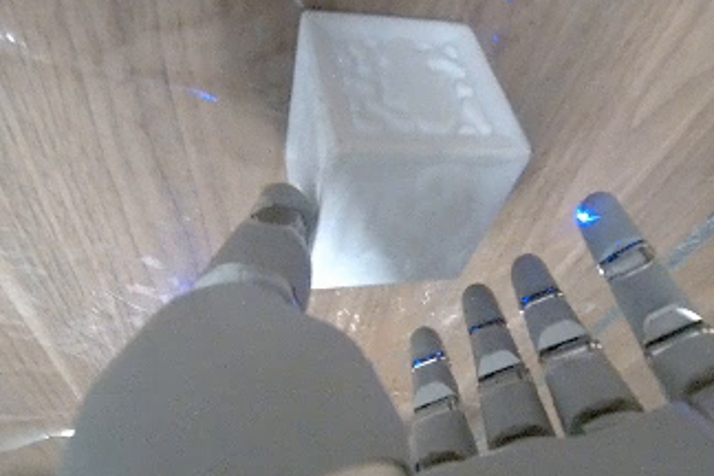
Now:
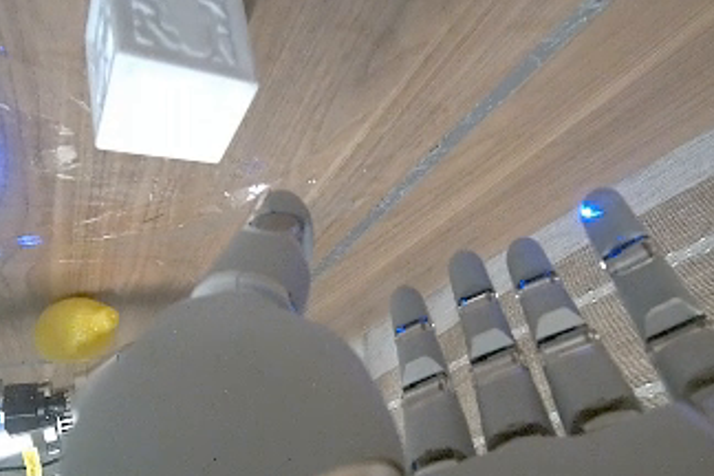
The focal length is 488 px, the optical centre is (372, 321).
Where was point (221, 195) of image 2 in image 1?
[425, 315]
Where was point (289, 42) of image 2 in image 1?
[529, 105]
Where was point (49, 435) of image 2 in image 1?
out of view
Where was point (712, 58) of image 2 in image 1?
out of view
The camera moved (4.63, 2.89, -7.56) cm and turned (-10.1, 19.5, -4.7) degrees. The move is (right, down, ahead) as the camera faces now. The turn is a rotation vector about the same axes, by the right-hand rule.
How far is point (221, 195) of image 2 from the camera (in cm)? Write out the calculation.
Match in image 1: (425, 315)
Lens distortion: small, but non-square pixels can throw off triangulation
Depth by eye ≈ 36.2 cm
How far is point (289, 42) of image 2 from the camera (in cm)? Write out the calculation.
Match in image 1: (529, 105)
Lens distortion: small, but non-square pixels can throw off triangulation
Depth by eye ≈ 25.0 cm
